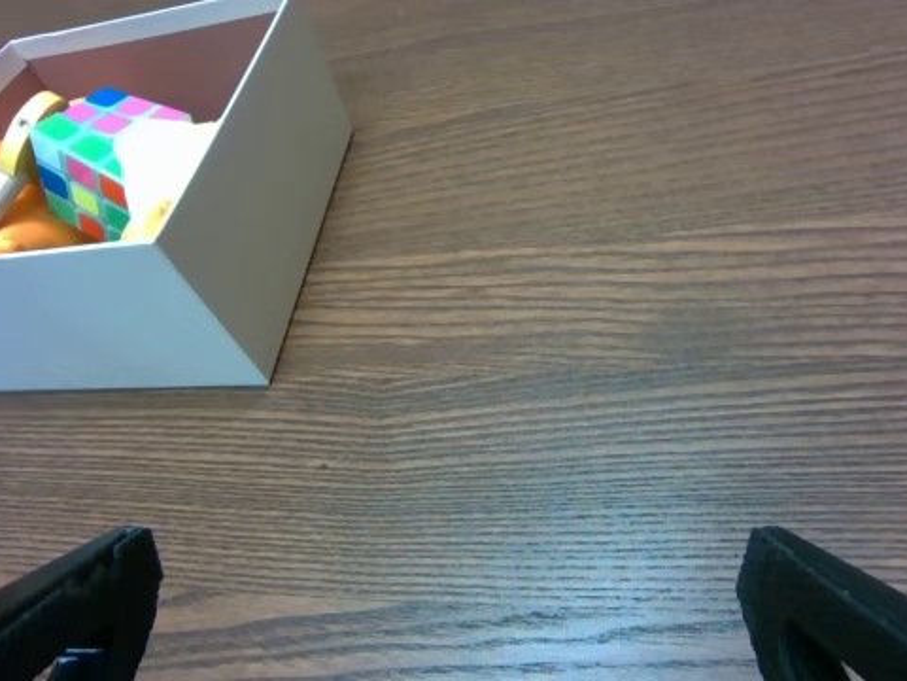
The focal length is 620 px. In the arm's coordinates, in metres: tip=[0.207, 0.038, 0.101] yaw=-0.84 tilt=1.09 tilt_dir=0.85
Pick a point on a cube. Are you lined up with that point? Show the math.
Cube: at (74, 135)
Going straight down, the gripper lands at: (518, 678)
Error right in the image ≈ -0.184 m
Error up in the image ≈ 0.216 m
Image right, in the arm's axes = (cos(yaw), sin(yaw)) = (cos(-0.84), sin(-0.84)) = (0.667, -0.745)
Image up, in the arm's axes = (-sin(yaw), cos(yaw)) = (0.745, 0.667)
Move = error right × image right + error up × image up = -0.184 × (0.667, -0.745) + 0.216 × (0.745, 0.667) = (0.038, 0.281) m
Target = tip + move = (0.207, 0.038) + (0.038, 0.281) = (0.245, 0.319) m
Length of the move = √(0.038² + 0.281²) = 0.284 m
Lined up (within 0.02 m)? 0.284 ≥ 0.02, so no
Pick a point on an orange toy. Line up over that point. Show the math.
Orange toy: at (33, 229)
Going straight down, the gripper lands at: (518, 678)
Error right in the image ≈ -0.222 m
Error up in the image ≈ 0.193 m
Image right, in the arm's axes = (cos(yaw), sin(yaw)) = (cos(-0.84), sin(-0.84)) = (0.667, -0.745)
Image up, in the arm's axes = (-sin(yaw), cos(yaw)) = (0.745, 0.667)
Move = error right × image right + error up × image up = -0.222 × (0.667, -0.745) + 0.193 × (0.745, 0.667) = (-0.004, 0.294) m
Target = tip + move = (0.207, 0.038) + (-0.004, 0.294) = (0.203, 0.332) m
Length of the move = √((-0.004)² + 0.294²) = 0.294 m
Lined up already (within 0.02 m)? 0.294 ≥ 0.02, so no
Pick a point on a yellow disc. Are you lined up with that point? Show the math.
Yellow disc: at (16, 159)
Going straight down, the gripper lands at: (518, 678)
Error right in the image ≈ -0.219 m
Error up in the image ≈ 0.213 m
Image right, in the arm's axes = (cos(yaw), sin(yaw)) = (cos(-0.84), sin(-0.84)) = (0.667, -0.745)
Image up, in the arm's axes = (-sin(yaw), cos(yaw)) = (0.745, 0.667)
Move = error right × image right + error up × image up = -0.219 × (0.667, -0.745) + 0.213 × (0.745, 0.667) = (0.013, 0.305) m
Target = tip + move = (0.207, 0.038) + (0.013, 0.305) = (0.220, 0.343) m
Length of the move = √(0.013² + 0.305²) = 0.305 m
Lined up (within 0.02 m)? 0.305 ≥ 0.02, so no
